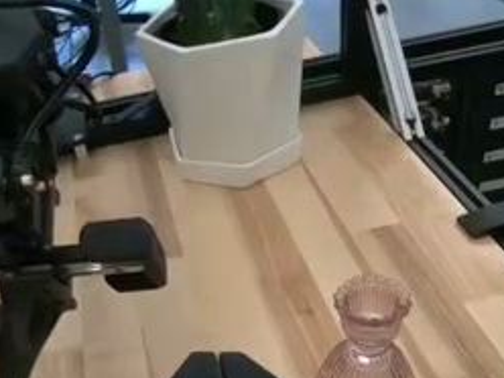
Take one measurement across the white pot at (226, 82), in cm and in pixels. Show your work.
Real size ≈ 12.9 cm
Edge pixels: (162, 106), (301, 76)
Size in pixels = √((301 - 162)² + (106 - 76)²) = 142 px
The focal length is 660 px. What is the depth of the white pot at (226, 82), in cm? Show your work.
Depth = focal length × real size / size in pixels = 660 × 12.9 / 142 = 60.0 cm
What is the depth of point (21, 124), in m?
0.373
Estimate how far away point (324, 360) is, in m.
0.408
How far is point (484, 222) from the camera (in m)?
0.521
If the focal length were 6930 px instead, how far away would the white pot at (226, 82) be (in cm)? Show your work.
Depth = focal length × real size / size in pixels = 6930 × 12.9 / 142 = 629.6 cm
